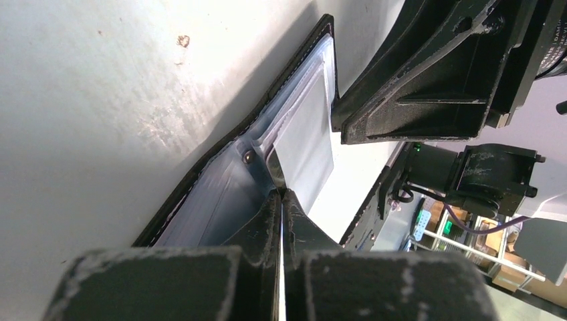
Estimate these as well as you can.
(1) How far off is the card at <304, 140> from whoever took this picture? I need it in meters.
Solution: It's roughly 0.152 m from the lens.
(2) How far off is the spot at <208, 39> from whoever took this picture? I need it in meters.
Solution: It's roughly 0.098 m from the lens.
(3) How far off is the spot at <232, 115> from whoever took this picture? I need it in meters.
Solution: It's roughly 0.118 m from the lens.
(4) How far off is the spot at <37, 209> from whoever took this picture? I need it in meters.
Solution: It's roughly 0.072 m from the lens.
(5) How far off is the spot at <447, 48> from whoever took this picture? I need it in meters.
Solution: It's roughly 0.145 m from the lens.
(6) How far off is the spot at <288, 252> from whoever took this picture? I need it in meters.
Solution: It's roughly 0.072 m from the lens.
